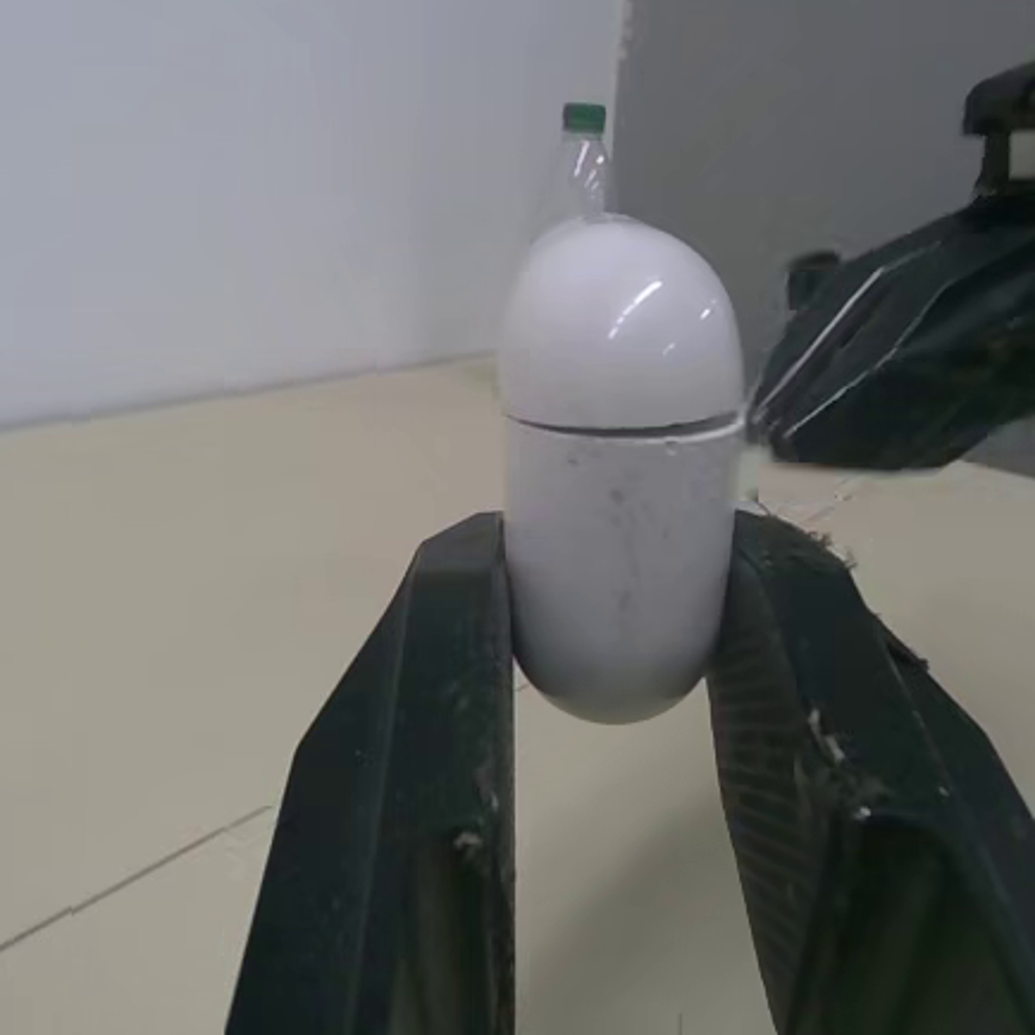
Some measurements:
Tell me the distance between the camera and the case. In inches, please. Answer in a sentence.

The photo places the case at a depth of 3.0 inches.

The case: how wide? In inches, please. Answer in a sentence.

The span of the case from edge to edge is 0.8 inches.

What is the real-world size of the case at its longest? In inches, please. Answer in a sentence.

Along its longest axis, the case measures 1.8 inches.

